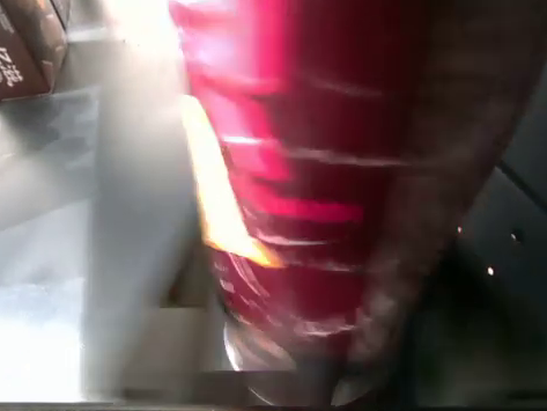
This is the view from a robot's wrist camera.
Q1. Pixel (80, 155) is less than 11 centimetres from camera, true? (Y/N)
A1. N

Q2. What's the distance from my viewpoint to pixel (17, 31) in cm? Just the number.
A2. 24.9

Q3. Is pixel (110, 210) in excess of 40 centimetres from the lens? (Y/N)
A3. N

Q4. How far is pixel (46, 139) located from pixel (104, 175) in cm? Just the number.
A4. 6.9

Q5. How much distance separates the camera from pixel (104, 175) in cm? Just the number.
A5. 24.7

